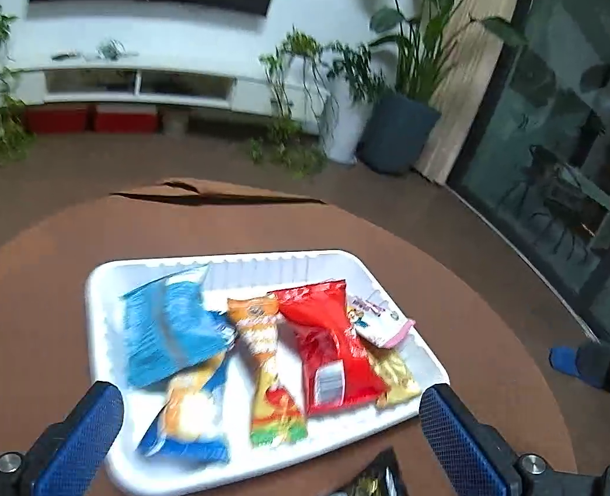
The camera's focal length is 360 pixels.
Which is more close to camera, the round brown table at pixel (8,318) or the spot at (146,167)? Answer in a sentence.
It's the round brown table at pixel (8,318).
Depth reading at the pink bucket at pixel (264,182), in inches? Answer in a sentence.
The camera can't see the pink bucket from here.
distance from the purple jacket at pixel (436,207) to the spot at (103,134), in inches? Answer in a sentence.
I don't see the purple jacket anywhere in the frame.
Give me the depth of the spot at (384,186). Use inches. Answer in a sentence.
I'd estimate 82.2 in.
how far away is the glossy red bag from the camera in this shot
Use inches. Tell me briefly.
Close to 10.5 in.
From the camera's point of view, which is nearer: the spot at (41,124) or the spot at (220,217)? Answer in a sentence.
The closer one is the spot at (220,217).
Locate an orange-and-green pouch with one point.
(271,377)
The blue crinkled bag at pixel (166,333) — depth, in inches? Answer in a sentence.
The blue crinkled bag at pixel (166,333) sits about 9.3 in away.
